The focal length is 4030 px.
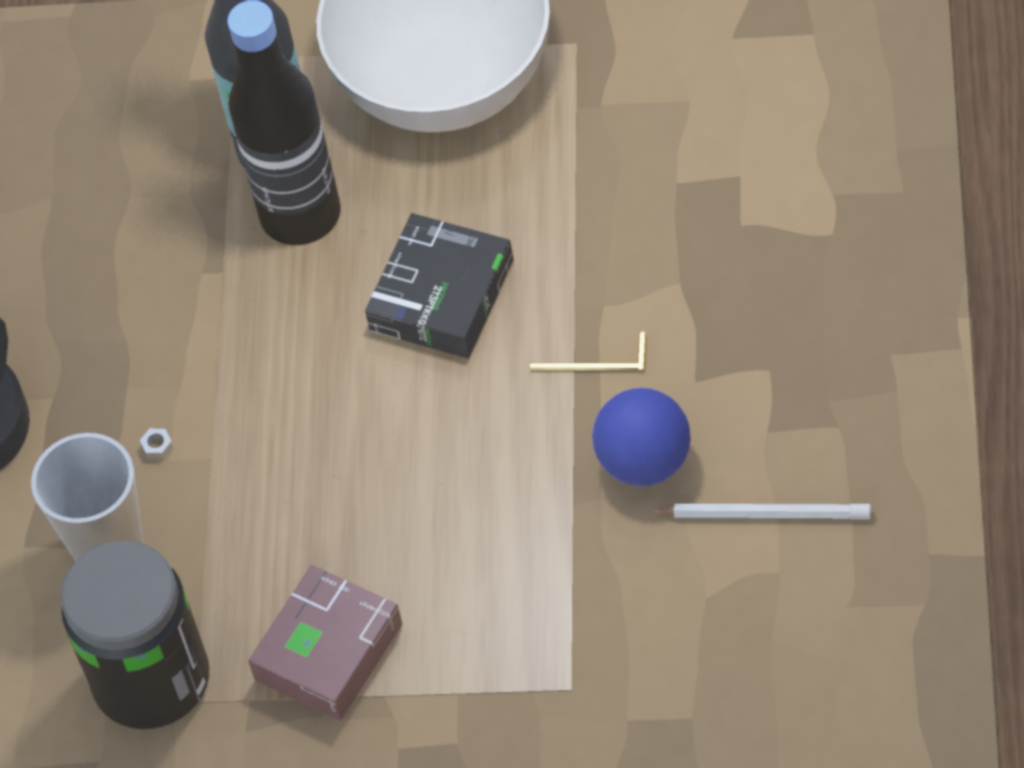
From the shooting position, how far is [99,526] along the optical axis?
2.682 metres

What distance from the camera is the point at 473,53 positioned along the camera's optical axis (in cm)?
295.7

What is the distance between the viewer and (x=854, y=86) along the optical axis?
2913 millimetres

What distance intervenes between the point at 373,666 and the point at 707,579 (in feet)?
0.761

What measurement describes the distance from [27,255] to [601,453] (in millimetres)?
472

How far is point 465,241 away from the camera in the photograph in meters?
2.841

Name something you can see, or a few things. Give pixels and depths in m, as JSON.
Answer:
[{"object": "box", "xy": [439, 285], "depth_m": 2.824}, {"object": "jar", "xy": [134, 635], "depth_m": 2.589}]

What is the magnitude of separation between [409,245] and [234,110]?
16.4cm

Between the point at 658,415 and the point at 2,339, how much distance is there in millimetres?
453

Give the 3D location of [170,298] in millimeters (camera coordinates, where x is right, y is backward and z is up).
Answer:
(-244, -2876, 61)

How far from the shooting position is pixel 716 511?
107.42 inches

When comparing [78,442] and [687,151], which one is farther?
[687,151]

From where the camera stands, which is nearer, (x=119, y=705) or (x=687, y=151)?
(x=119, y=705)

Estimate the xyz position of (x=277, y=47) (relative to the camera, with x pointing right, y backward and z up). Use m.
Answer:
(-0.159, -2.729, 0.228)

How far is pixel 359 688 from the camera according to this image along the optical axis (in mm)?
2690

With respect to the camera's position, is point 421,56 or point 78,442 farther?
point 421,56

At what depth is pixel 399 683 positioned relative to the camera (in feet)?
8.837

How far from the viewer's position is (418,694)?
268.8cm
